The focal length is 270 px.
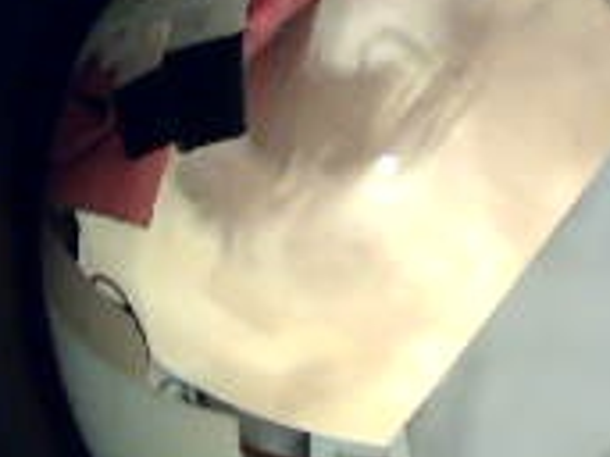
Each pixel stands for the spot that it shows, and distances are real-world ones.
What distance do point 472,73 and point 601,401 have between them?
2.216ft

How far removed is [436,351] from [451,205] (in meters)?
0.149

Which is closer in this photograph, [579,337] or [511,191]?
[511,191]

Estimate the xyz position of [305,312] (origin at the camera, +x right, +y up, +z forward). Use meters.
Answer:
(-0.004, -0.068, 0.246)

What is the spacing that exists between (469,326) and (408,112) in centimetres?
19.3

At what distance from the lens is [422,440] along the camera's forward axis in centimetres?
95.8

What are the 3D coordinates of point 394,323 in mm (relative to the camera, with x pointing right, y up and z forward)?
(69, -82, 228)

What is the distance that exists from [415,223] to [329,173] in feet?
0.228

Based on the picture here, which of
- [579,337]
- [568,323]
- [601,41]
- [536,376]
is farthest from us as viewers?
[536,376]

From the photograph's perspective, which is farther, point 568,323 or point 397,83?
point 568,323

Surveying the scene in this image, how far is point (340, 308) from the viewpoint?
0.236 metres

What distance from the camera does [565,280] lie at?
47.8cm

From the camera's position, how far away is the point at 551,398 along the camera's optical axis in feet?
1.316

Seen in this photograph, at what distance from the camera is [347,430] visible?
31.0 centimetres

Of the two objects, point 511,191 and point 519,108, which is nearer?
point 519,108

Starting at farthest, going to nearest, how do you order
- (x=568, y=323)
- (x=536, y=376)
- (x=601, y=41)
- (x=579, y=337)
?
(x=536, y=376) → (x=568, y=323) → (x=579, y=337) → (x=601, y=41)

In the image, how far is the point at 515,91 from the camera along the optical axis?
0.135 meters

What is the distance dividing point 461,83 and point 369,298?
0.579ft

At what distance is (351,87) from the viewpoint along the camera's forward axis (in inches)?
6.86

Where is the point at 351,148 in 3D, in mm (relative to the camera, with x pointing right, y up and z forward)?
(27, 52, 187)

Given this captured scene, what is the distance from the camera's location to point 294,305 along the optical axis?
0.807 ft

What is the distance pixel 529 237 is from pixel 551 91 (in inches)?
4.86

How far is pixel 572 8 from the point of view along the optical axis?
0.319ft
